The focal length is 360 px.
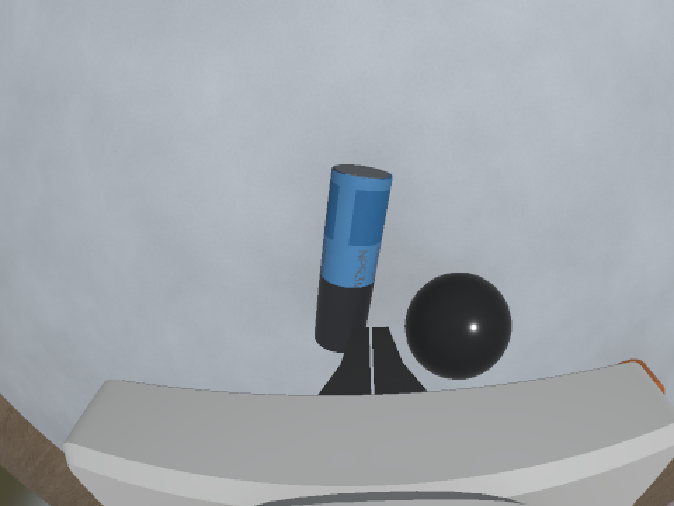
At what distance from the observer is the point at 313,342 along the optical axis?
0.164 meters

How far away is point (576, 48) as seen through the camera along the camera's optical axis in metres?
0.102

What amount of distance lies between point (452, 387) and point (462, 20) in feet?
0.554

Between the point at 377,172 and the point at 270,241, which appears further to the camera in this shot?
the point at 270,241

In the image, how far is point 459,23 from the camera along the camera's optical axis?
0.105 m

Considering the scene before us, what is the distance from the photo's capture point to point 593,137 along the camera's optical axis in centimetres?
11.6

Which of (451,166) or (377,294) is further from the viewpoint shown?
(377,294)

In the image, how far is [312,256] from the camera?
0.146 metres

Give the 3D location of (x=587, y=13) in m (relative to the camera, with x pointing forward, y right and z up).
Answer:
(0.095, 0.096, 0.096)

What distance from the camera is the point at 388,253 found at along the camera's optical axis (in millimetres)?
143

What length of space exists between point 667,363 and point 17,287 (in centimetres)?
43.5

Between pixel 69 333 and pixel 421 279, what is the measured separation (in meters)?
0.207

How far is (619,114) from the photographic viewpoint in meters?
0.110

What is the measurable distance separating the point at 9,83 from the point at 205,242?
5.71 inches

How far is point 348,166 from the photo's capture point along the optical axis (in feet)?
0.406

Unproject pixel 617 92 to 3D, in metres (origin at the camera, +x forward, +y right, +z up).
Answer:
(0.107, 0.114, 0.068)

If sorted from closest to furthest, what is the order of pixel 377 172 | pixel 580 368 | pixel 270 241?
pixel 377 172 < pixel 270 241 < pixel 580 368

